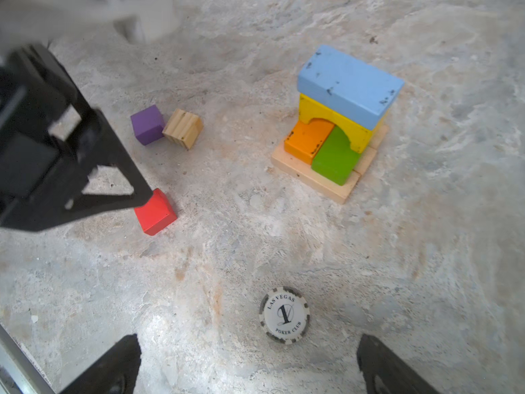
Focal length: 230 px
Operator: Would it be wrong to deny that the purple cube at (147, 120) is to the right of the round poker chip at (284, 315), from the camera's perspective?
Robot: No.
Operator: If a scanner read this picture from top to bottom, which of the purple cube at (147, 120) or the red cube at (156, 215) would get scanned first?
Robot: The purple cube.
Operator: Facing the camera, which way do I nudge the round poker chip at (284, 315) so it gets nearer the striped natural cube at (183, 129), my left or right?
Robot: Right.
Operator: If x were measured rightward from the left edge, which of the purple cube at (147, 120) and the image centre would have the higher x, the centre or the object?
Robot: The centre.
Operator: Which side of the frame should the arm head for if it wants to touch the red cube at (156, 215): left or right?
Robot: Left.
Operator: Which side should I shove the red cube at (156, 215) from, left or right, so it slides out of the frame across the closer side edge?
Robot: Right.
